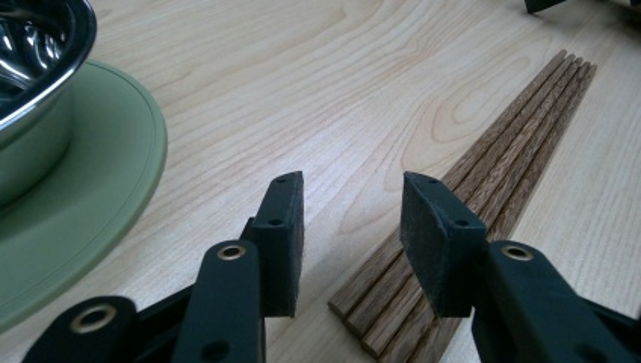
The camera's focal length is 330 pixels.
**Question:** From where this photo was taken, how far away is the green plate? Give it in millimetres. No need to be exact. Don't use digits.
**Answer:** one hundred thirty-five millimetres

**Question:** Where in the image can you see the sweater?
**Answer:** not in this picture

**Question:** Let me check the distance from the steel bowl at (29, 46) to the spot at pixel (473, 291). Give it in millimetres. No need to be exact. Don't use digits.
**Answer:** two hundred thirteen millimetres

